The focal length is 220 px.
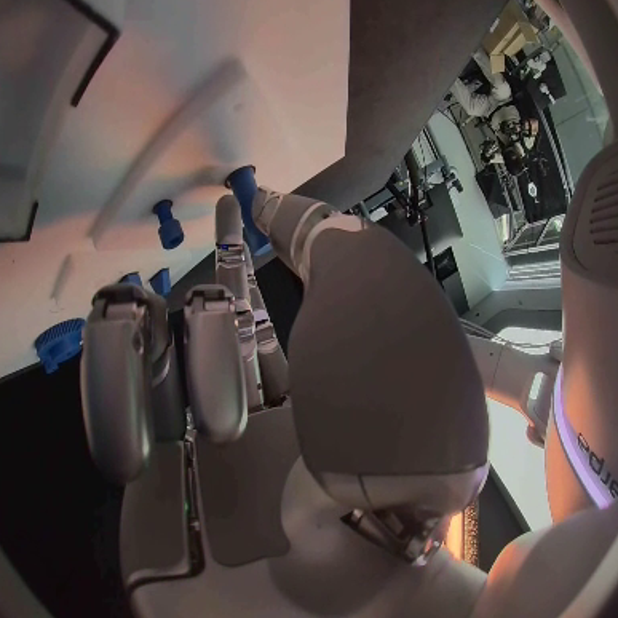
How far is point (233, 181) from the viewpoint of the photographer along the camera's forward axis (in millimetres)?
113

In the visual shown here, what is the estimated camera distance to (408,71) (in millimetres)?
112

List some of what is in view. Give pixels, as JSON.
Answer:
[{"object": "board", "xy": [165, 58]}]

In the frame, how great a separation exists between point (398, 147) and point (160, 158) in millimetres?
329

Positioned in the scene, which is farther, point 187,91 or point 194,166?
point 194,166

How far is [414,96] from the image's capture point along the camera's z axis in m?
0.15

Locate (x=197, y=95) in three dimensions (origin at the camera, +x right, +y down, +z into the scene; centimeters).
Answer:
(-4.2, -6.3, 5.7)

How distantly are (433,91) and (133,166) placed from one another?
26.1 cm

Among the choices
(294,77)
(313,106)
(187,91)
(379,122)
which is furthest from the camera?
(379,122)

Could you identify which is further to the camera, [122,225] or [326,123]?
[326,123]

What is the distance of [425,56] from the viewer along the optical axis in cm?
10.0

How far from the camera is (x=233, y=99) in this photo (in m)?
0.07

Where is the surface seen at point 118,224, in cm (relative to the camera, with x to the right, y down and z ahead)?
(-10.0, -3.3, 8.2)

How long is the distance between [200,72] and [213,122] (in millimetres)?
20

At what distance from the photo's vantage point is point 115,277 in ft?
0.40

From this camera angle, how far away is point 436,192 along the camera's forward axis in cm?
111.8

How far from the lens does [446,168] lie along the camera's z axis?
3.187 feet

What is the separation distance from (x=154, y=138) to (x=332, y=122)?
0.12 metres
